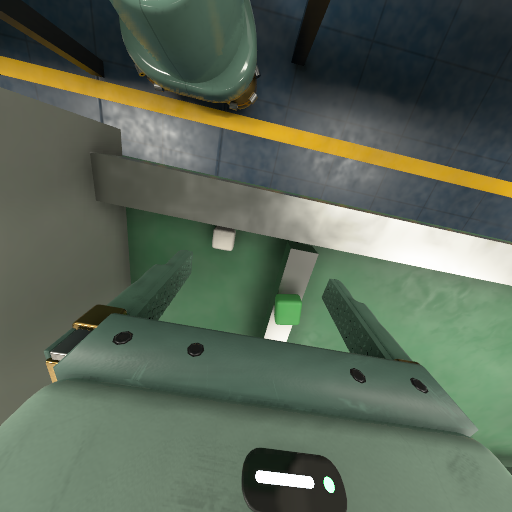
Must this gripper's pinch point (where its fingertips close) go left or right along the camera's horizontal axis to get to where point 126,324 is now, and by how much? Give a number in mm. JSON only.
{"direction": "left", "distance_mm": 44}

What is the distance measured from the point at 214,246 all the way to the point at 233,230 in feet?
0.115

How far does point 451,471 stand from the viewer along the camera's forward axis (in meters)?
0.040

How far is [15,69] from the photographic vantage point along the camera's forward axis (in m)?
0.856

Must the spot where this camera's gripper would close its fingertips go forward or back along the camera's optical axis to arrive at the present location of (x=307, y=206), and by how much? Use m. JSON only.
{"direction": "forward", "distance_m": 0.058}

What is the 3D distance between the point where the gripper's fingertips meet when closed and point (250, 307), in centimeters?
19.1

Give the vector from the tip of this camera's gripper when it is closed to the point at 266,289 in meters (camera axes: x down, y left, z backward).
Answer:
(0.040, -0.014, -0.161)

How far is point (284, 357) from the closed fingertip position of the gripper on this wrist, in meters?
0.095

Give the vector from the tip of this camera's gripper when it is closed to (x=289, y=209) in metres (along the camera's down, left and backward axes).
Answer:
(-0.069, -0.035, -0.060)

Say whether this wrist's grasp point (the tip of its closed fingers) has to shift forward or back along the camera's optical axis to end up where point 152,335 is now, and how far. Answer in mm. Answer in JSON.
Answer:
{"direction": "back", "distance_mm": 96}

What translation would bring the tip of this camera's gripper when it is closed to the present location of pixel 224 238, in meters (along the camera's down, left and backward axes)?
(-0.040, 0.047, -0.105)

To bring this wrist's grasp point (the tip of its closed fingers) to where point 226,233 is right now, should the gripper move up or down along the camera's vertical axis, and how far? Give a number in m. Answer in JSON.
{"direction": "up", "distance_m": 0.047}

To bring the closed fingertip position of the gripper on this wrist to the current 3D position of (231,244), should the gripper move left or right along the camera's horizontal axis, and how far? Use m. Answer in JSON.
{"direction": "left", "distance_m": 0.038}

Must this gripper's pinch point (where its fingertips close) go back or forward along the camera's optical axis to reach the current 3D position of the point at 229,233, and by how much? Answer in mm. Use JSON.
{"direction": "forward", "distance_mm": 103}

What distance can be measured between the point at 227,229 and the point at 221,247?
2.7 cm

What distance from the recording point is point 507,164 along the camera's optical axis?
38.86 inches

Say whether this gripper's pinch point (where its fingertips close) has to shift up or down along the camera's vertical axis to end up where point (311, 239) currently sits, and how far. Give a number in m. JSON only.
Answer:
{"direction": "up", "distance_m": 0.036}

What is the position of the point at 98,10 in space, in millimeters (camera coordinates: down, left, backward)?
(-1037, 665, -782)

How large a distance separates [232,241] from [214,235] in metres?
0.026

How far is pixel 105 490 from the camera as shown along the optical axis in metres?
0.029
